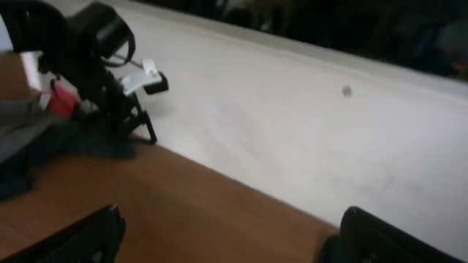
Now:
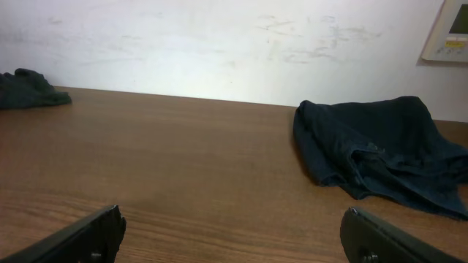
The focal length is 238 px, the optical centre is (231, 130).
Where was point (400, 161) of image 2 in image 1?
out of view
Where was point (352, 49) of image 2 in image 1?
[404, 199]
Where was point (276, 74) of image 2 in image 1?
[318, 192]
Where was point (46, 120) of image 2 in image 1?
[111, 177]
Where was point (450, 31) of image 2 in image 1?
out of view
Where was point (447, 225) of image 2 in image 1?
out of view
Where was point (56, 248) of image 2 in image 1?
on the gripper
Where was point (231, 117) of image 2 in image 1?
[262, 223]
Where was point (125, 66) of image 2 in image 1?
[185, 136]
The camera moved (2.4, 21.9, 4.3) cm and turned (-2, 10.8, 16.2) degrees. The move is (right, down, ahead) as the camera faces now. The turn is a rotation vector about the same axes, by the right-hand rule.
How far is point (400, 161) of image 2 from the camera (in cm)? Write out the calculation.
Same point in image 1: out of view, so can't triangulate
Depth by eye: about 40.3 cm
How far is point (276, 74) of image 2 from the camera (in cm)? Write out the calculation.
Same point in image 1: (318, 192)
Lens distortion: small
With the camera's turn undone = (318, 192) rotated by (2, -10.8, -16.2) degrees = (282, 161)
Shift in y = 161 - 74 = 87 px
Pixels from centre = 161 - 130 = 31 px
Depth = (focal length * move down - pixels from centre * move ahead) / shift = (238 * 21.9 - 31 * 4.3) / 87 = (5212.2 - 133.3) / 87 = 5078.9 / 87 = 58.4 cm
